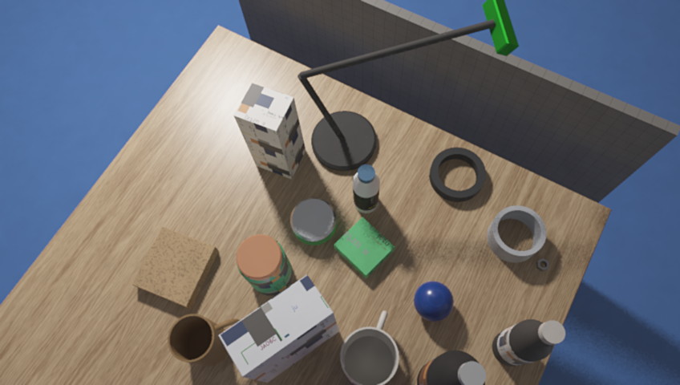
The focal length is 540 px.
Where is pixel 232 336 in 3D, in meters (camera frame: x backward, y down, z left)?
(-0.751, 0.201, 0.150)

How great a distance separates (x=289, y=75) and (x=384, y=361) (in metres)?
0.61

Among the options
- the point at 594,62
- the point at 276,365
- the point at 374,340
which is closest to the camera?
the point at 276,365

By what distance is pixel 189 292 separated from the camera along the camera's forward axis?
95.9cm

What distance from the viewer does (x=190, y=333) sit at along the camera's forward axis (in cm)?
94.2

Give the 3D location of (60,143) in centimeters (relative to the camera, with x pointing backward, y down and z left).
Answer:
(-183.8, -16.5, 95.3)

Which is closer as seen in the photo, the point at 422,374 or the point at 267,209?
the point at 422,374

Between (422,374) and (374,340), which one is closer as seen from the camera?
(422,374)

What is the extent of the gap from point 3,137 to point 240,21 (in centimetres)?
91.8

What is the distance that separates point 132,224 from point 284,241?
29.7 cm

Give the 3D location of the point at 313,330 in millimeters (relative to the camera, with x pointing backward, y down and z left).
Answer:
(-776, 199, 39)

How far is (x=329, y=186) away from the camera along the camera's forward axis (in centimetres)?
105.2

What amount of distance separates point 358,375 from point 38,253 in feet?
4.13

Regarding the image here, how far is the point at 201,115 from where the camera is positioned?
112.1 cm

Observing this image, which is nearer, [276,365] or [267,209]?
[276,365]

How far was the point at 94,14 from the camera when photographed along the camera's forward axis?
2.04m

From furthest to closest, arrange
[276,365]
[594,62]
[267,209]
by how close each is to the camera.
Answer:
[594,62] → [267,209] → [276,365]

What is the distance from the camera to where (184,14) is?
2018 mm

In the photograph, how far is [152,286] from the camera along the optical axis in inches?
37.99

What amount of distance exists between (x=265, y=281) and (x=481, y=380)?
1.254 feet

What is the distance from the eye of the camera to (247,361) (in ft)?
2.42

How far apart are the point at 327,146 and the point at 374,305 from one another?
0.32m

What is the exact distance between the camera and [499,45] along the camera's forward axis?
0.78 meters
